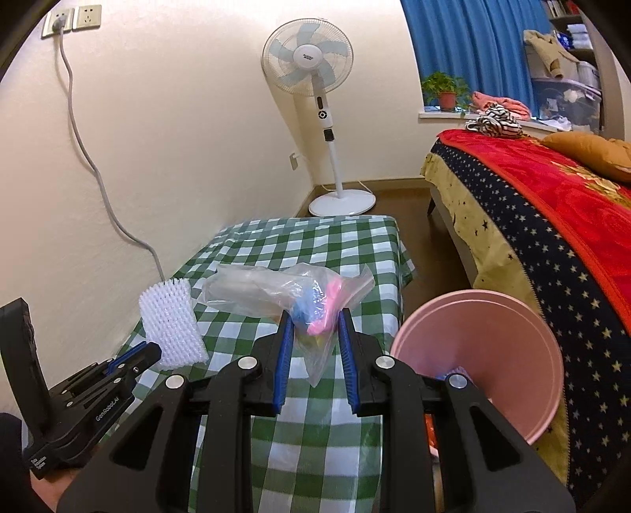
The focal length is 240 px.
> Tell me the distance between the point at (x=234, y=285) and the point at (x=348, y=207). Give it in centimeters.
123.3cm
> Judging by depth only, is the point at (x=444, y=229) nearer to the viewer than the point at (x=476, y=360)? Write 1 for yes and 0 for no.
0
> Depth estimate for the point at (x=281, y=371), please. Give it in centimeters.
7.7cm
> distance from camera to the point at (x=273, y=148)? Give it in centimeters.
103.9cm
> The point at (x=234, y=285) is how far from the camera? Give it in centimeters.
12.6cm
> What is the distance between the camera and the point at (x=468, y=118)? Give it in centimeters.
108.0cm
